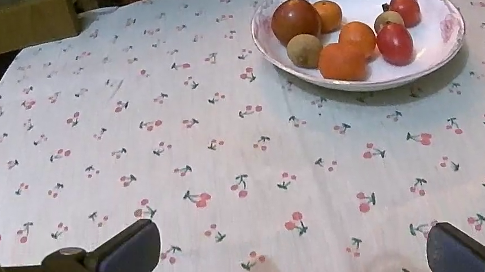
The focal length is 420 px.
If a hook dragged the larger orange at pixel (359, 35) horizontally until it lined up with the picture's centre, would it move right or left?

left

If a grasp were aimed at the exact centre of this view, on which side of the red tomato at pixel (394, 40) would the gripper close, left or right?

left

